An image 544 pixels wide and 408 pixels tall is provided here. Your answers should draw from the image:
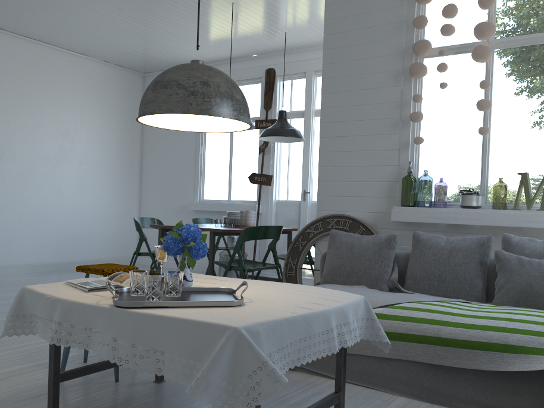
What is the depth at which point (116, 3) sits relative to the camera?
22.1 feet

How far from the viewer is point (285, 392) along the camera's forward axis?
10.9 ft

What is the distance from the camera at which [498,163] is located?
176 inches

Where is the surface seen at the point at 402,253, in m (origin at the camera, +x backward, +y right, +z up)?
(-4.40, 1.09, -0.42)

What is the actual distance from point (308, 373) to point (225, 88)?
214 cm

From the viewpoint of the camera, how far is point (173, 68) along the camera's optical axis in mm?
2643

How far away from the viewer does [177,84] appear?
8.34 feet

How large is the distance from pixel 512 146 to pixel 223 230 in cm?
287

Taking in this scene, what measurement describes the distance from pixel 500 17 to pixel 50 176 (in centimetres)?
705

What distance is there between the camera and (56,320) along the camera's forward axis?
2412mm

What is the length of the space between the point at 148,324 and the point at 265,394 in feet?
1.83

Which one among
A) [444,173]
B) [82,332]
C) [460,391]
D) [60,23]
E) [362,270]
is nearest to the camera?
[82,332]

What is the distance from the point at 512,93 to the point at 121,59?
6.93 meters

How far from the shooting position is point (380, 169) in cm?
500

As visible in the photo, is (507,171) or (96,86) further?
(96,86)

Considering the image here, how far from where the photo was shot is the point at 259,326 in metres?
2.05

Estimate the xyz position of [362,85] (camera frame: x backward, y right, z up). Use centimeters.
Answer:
(-513, 87, 114)

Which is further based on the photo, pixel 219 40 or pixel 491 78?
pixel 219 40

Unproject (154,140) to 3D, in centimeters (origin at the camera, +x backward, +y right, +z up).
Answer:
(-1008, -223, 120)

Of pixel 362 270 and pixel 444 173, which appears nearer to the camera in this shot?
pixel 362 270

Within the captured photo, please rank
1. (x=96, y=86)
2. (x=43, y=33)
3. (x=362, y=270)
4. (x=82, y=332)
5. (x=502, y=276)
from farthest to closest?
(x=96, y=86)
(x=43, y=33)
(x=362, y=270)
(x=502, y=276)
(x=82, y=332)

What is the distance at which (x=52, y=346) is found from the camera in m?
2.78

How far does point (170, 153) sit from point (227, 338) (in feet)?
26.8
